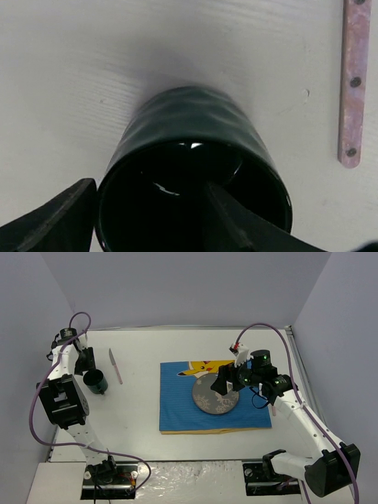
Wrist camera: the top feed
Operator: how far to the knife near (355,67) from the fingertips
A rough figure will do.
Robot: I'd put it at 142 millimeters.
Operator: Which way, and how far, should the hand shift sideways to be centered on the dark green cup near (187,136)? A rough figure will do.
Robot: About 16 millimeters right.
Operator: Compute the depth of the dark green cup near (187,136) in camera coordinates. A rough figure will do.
Robot: That's 140 millimeters.
